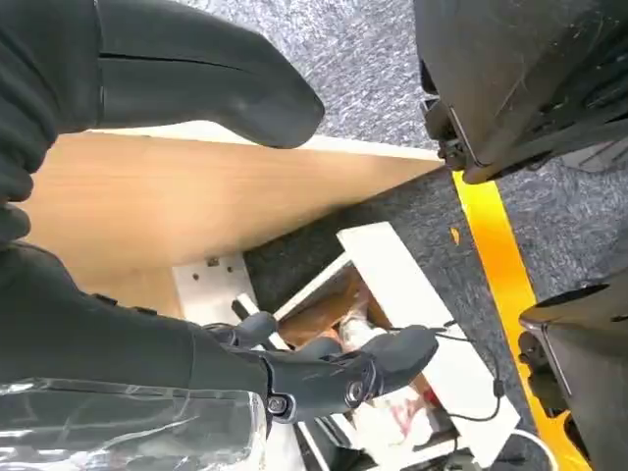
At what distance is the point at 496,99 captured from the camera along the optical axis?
0.434ft

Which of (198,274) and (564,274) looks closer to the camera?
(564,274)

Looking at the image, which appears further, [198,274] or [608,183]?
[198,274]

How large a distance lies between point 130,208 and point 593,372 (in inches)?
12.52

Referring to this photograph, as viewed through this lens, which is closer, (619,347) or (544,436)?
(619,347)

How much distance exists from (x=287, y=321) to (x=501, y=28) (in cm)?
58.4

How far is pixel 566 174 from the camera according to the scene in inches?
18.75

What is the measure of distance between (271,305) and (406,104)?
412mm

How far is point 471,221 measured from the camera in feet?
1.786

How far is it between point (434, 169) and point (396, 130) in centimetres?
8.1

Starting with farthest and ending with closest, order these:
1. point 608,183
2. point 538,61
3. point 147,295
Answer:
point 147,295
point 608,183
point 538,61

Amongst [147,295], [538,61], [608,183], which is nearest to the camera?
[538,61]

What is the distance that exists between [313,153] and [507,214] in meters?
0.303

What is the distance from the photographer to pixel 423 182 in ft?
1.905

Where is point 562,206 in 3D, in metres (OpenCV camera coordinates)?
(0.288, -0.034, 0.482)

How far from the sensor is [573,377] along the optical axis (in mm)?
159

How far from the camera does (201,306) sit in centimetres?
73.0

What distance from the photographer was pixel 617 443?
13.6 centimetres

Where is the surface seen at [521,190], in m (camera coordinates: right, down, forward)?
(0.251, -0.054, 0.507)

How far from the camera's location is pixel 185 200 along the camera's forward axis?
0.360 metres

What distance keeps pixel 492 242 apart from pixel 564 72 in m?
0.468

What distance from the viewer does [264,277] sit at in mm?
771

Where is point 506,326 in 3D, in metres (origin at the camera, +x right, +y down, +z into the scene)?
(0.243, 0.115, 0.527)
